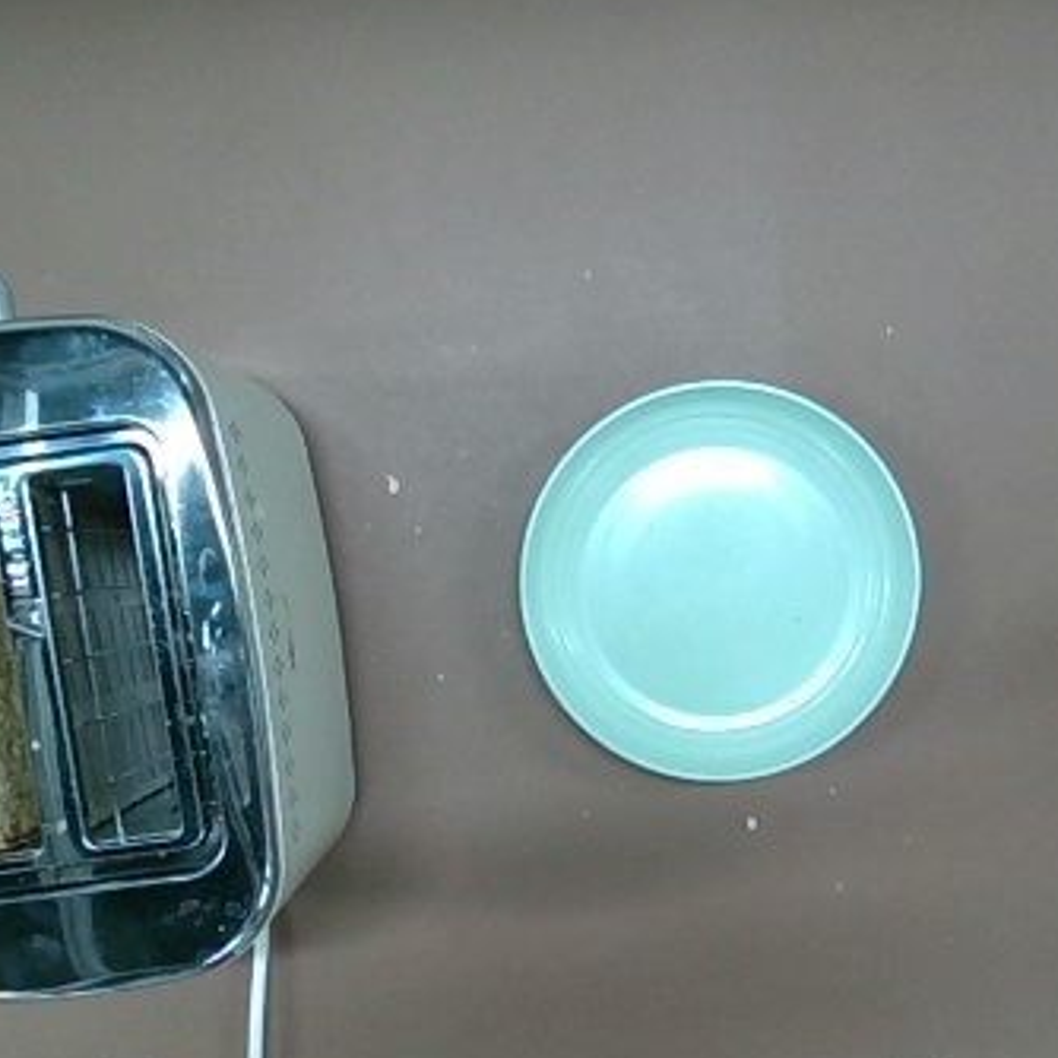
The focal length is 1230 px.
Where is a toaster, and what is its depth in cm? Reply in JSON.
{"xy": [137, 505], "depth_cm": 43.7}
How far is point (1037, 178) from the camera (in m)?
0.62
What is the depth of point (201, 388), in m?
0.44
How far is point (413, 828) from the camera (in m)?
0.64
